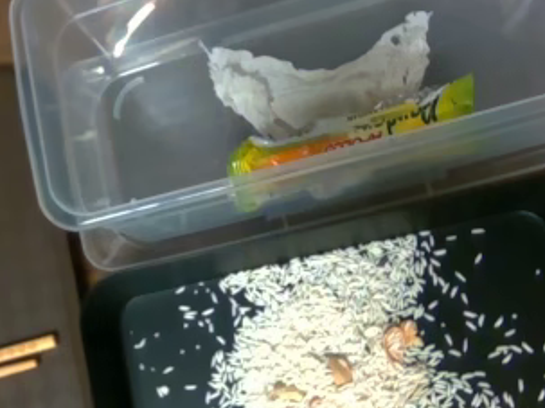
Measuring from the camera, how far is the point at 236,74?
34.5 centimetres

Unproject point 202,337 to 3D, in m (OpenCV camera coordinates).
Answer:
(-0.041, 0.078, 0.335)

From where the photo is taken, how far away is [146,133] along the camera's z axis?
0.365 m

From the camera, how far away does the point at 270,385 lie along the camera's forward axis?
32.6 centimetres

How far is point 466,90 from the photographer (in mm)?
334

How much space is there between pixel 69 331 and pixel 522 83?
1.004 feet

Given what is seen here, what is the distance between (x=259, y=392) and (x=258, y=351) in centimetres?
2.3

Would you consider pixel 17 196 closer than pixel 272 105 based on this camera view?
No

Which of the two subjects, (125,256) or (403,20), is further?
(403,20)

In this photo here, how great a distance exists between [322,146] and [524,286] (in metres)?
0.136

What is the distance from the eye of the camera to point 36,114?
0.269 metres

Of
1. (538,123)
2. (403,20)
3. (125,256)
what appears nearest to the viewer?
(538,123)

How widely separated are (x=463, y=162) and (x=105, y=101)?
21.8 centimetres

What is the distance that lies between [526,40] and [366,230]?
5.98 inches

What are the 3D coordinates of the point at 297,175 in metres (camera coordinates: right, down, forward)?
(0.011, -0.013, 0.276)

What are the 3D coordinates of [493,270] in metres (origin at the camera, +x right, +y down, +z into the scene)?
(0.122, 0.038, 0.338)

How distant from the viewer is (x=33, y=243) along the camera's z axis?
13.86 inches

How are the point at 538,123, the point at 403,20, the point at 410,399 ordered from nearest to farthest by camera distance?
the point at 538,123
the point at 410,399
the point at 403,20

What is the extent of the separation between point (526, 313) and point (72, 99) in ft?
0.910

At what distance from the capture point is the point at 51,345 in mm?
334

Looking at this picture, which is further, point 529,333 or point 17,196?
point 17,196

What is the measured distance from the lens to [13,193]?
0.361 metres

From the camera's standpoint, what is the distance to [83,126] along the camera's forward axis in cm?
33.8
